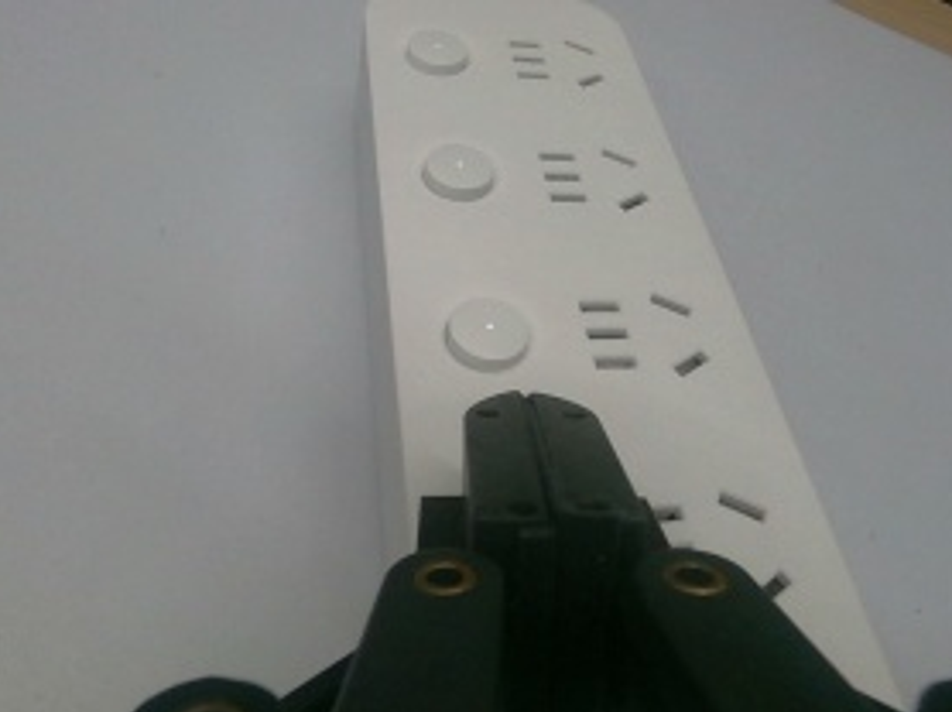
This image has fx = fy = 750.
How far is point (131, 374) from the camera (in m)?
0.158
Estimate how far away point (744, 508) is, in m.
0.120
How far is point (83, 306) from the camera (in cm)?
16.6
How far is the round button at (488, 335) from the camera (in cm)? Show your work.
Physical span ≈ 1.5 cm
Edges: (446, 335), (532, 335)
Span in the image = 532 - 446 = 86 px
Depth = focal length * physical span / span in the image = 750 * 1.5 / 86 = 13.1 cm
